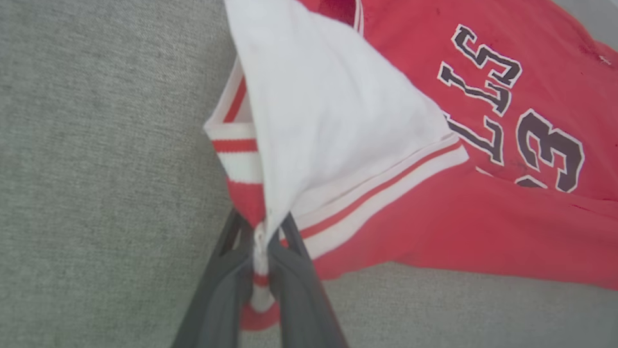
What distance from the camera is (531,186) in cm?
23.4

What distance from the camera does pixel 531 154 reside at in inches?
9.57

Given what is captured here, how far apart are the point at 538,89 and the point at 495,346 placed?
0.638 feet

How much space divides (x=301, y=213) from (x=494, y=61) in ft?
0.67

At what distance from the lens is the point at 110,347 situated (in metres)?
0.11

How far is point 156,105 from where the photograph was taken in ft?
0.43

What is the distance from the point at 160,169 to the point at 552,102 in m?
0.30

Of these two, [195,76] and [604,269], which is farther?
[604,269]

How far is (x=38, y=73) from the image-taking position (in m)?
0.11

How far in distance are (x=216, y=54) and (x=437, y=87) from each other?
5.38 inches

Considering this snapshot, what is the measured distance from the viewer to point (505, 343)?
22.7 centimetres

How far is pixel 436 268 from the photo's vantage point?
196 mm

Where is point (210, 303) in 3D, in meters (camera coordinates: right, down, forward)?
(-0.021, 0.027, 0.064)

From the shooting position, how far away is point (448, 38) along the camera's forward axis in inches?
8.69

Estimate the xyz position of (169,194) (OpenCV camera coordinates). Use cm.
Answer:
(-5.9, 0.8, 12.9)

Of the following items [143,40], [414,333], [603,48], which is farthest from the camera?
[603,48]

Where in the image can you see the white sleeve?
[316, 111]

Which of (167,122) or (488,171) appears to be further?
(488,171)
